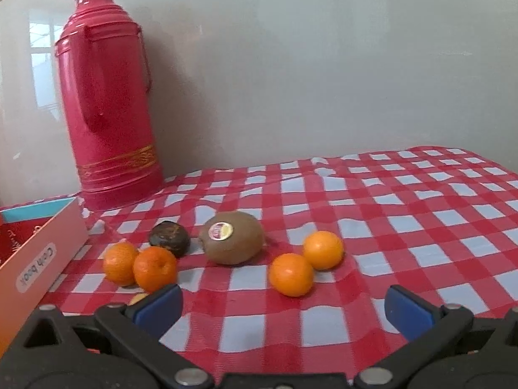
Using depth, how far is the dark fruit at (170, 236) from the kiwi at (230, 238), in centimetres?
7.5

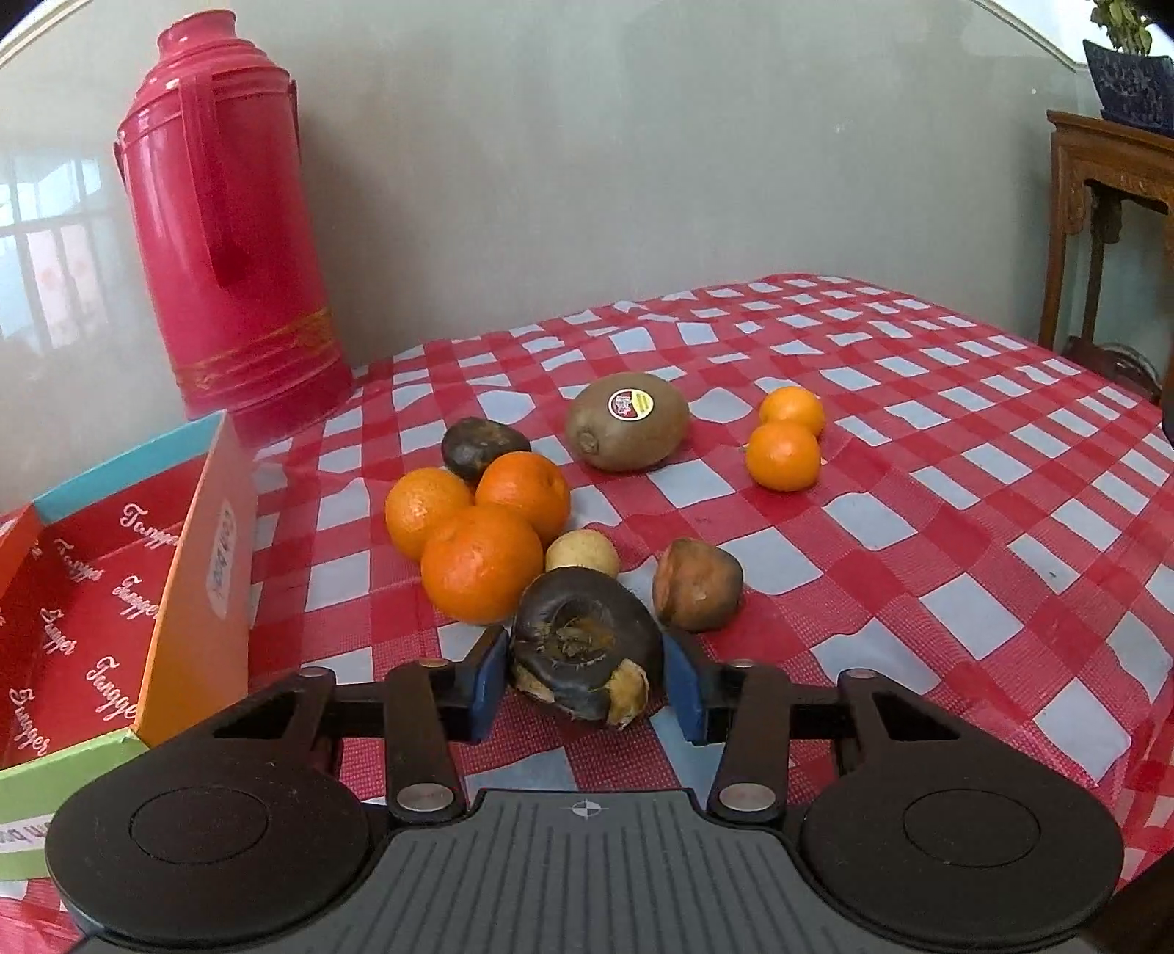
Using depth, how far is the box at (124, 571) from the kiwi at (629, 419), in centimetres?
29.8

